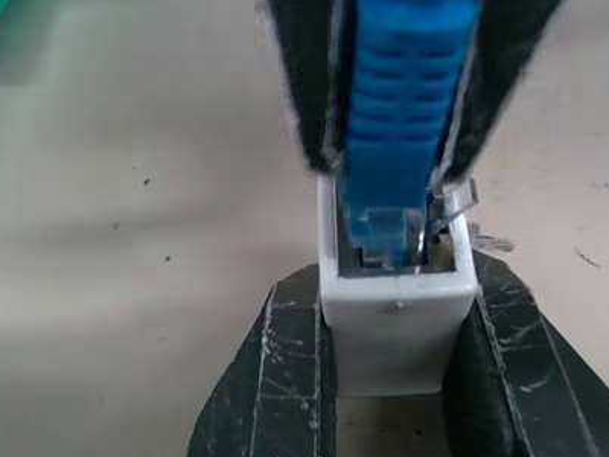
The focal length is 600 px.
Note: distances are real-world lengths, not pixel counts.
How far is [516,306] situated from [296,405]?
0.031 meters

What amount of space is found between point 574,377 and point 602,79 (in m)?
0.075

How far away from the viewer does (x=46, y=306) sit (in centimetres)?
10.3

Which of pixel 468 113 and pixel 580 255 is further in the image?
pixel 580 255

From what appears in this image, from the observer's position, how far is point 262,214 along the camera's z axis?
0.107 metres

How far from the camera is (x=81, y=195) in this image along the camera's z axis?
0.115 metres

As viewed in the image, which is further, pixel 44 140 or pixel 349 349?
pixel 44 140

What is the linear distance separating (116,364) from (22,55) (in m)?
0.082

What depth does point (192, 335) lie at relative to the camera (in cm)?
9.6

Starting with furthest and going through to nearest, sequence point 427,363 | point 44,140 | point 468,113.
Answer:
1. point 44,140
2. point 427,363
3. point 468,113

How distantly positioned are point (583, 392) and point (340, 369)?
33 millimetres

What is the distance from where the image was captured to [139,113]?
0.124 metres

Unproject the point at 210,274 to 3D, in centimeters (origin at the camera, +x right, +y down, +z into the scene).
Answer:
(-1.6, 0.8, 10.2)

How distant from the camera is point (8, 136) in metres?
0.126

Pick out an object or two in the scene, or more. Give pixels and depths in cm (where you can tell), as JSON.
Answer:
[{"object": "blue cable", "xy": [404, 105]}, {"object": "white coupler", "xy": [396, 319], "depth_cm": 7.4}]

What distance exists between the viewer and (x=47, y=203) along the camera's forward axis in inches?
4.54

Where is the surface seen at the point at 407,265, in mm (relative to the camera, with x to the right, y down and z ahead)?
(13, 5, 73)

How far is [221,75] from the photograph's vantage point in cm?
12.7
